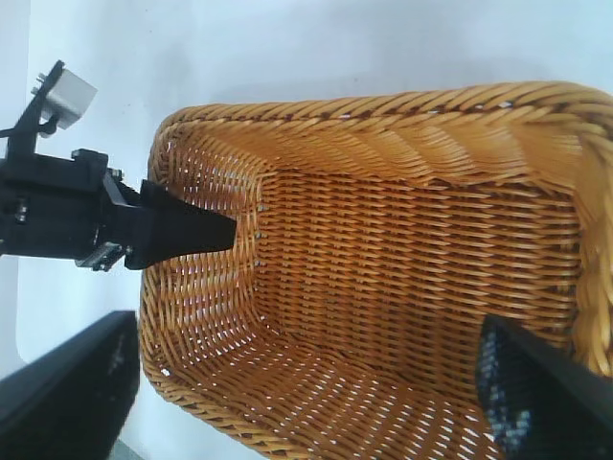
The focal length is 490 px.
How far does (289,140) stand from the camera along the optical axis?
27.8cm

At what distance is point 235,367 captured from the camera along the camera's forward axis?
33.5 centimetres

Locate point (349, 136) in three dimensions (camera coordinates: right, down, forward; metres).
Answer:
(0.020, -0.042, 0.248)

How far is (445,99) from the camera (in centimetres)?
19.6

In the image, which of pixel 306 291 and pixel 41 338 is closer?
pixel 306 291

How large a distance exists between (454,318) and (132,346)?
203mm

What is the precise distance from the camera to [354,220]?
31.8 centimetres

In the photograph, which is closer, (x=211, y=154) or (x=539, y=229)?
(x=539, y=229)

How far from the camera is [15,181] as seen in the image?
242mm

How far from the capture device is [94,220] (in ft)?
0.86

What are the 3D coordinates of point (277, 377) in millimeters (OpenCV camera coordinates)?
(-21, 102, 319)

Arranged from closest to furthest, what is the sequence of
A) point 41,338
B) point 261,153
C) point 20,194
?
point 20,194 → point 261,153 → point 41,338

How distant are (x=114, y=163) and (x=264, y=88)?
0.684ft

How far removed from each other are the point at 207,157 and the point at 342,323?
0.14 meters

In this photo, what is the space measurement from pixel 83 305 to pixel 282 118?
1.261 ft

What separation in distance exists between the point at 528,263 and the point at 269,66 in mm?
232

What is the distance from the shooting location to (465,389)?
0.893ft

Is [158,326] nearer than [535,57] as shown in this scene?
No

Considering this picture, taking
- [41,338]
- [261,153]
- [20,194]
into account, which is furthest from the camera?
[41,338]

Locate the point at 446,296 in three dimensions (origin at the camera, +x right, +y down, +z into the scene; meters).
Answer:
(0.078, 0.044, 0.279)

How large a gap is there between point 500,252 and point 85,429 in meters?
0.22

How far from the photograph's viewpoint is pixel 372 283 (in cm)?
31.0

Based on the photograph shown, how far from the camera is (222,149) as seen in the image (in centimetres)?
33.2
